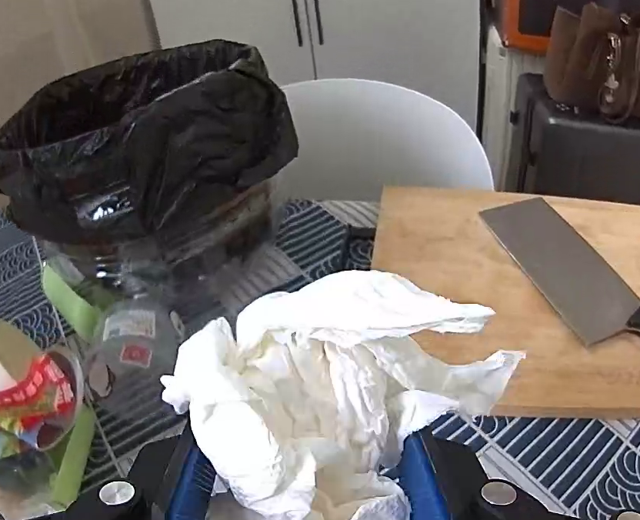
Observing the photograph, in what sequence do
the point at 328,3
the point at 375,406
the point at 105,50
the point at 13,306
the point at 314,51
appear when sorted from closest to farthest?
the point at 375,406 < the point at 13,306 < the point at 105,50 < the point at 328,3 < the point at 314,51

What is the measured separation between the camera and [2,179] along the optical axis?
0.296m

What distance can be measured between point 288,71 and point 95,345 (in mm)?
1280

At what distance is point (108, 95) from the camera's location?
453 millimetres

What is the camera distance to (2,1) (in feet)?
2.440

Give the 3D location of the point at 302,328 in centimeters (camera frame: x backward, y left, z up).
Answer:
(-10.3, 0.4, -1.5)

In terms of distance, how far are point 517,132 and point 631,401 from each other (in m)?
0.933

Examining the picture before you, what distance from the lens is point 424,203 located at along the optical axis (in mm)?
465

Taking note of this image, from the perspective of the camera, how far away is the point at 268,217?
0.406 m

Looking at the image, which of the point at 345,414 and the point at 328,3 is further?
the point at 328,3

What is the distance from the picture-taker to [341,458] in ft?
0.314

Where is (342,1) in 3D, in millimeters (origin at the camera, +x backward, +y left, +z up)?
(-1221, -72, 744)

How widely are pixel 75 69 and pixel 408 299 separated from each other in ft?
4.039

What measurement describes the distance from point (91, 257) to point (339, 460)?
0.986 ft

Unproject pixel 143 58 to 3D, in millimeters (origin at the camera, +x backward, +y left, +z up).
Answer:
(-449, 185, 219)

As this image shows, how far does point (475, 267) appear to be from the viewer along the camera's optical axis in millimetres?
391

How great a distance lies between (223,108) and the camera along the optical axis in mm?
297

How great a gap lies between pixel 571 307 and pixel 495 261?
0.264ft

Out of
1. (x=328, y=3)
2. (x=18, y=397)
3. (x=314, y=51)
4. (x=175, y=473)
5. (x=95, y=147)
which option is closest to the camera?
(x=175, y=473)

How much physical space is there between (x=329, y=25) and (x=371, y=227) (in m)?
1.058

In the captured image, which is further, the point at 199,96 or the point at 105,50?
the point at 105,50

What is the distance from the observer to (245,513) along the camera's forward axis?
94mm

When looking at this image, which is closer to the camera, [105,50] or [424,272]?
[424,272]
